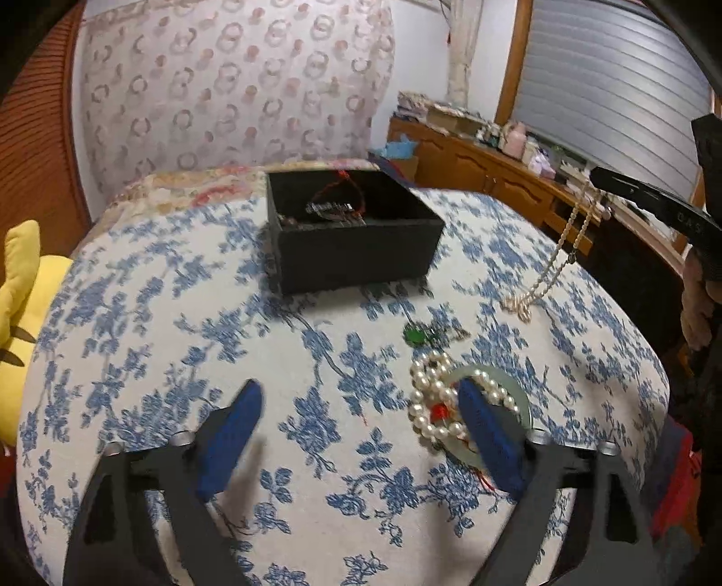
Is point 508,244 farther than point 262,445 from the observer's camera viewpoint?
Yes

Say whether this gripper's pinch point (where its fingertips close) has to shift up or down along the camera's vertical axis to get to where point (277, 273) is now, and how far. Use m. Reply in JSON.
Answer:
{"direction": "up", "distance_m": 0.062}

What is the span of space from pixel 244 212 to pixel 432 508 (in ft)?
1.070

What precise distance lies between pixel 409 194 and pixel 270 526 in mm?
269

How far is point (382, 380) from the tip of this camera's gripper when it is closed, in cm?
3.8

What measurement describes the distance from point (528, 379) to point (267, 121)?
2108 mm

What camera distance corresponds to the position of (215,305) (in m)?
0.187

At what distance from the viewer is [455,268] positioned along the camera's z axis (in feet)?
0.866

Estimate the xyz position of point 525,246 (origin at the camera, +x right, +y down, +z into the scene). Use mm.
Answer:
(234, -85, 337)

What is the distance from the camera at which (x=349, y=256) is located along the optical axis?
7.70 inches

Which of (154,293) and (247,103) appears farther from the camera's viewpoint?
(247,103)

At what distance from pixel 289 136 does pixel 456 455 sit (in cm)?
216.0

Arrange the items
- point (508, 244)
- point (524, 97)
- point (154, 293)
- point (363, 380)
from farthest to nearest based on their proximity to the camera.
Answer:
1. point (524, 97)
2. point (508, 244)
3. point (154, 293)
4. point (363, 380)

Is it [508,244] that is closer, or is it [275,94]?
[508,244]

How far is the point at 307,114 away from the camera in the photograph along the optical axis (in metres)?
1.650

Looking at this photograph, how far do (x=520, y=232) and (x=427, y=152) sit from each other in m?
1.650

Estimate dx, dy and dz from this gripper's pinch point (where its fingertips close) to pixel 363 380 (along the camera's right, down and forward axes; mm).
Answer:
(2, 9, 33)

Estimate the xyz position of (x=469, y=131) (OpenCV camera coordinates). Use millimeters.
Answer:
(720, -1162, 1473)

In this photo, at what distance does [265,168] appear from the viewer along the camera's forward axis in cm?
117.7

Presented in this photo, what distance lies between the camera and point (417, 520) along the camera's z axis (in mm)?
106

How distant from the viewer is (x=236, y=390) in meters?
0.144

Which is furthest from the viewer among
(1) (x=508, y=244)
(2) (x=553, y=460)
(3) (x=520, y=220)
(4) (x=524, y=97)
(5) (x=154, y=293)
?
(4) (x=524, y=97)

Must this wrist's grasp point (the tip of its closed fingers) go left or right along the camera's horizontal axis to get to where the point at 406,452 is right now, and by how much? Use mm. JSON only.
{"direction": "right", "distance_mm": 25}

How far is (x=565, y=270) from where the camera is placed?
316 millimetres

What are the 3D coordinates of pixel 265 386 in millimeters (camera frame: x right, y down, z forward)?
(-55, 46, 150)

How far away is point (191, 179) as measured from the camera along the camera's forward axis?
1.021 metres

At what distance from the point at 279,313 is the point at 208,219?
0.178m
